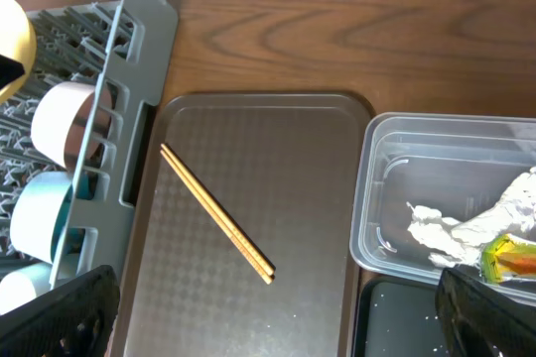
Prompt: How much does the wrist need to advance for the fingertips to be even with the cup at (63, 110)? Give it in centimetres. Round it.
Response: About 29 cm.

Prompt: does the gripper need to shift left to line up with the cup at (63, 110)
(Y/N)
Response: Y.

